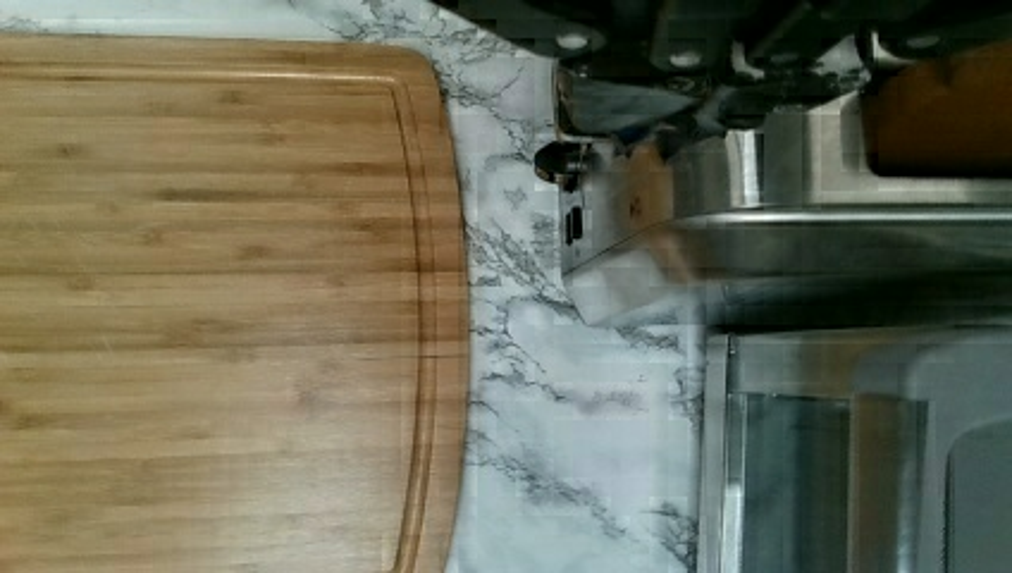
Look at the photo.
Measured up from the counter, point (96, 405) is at 1.9 centimetres.
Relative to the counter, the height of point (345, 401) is 1.8 centimetres.
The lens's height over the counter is 40.1 centimetres.
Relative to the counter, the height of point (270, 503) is 1.9 centimetres.
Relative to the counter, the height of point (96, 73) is 1.9 centimetres.
